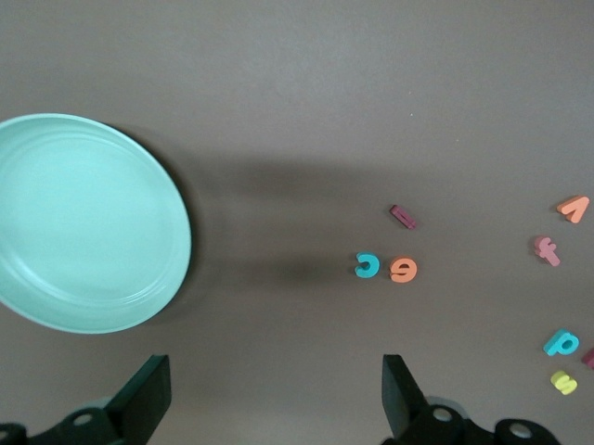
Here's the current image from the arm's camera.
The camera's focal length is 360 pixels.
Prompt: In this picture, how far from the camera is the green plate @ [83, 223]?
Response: About 12.8 inches.

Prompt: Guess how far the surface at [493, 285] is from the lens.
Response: About 14.0 inches.

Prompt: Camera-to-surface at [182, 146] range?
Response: About 12.2 inches.

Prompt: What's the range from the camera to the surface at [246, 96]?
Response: About 11.8 inches.

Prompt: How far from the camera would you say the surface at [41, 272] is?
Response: About 13.2 inches.

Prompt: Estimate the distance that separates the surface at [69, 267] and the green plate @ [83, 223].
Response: About 1.9 inches.

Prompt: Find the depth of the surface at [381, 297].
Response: About 14.1 inches.

